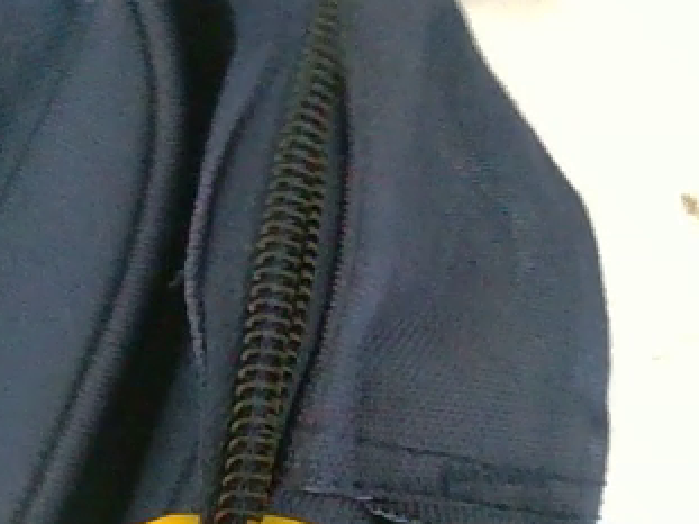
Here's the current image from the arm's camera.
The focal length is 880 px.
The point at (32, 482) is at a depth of 0.134 metres.
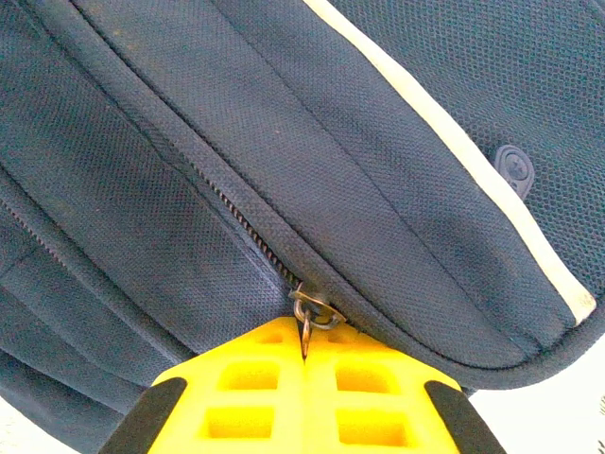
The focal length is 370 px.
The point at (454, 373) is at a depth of 0.079 metres.
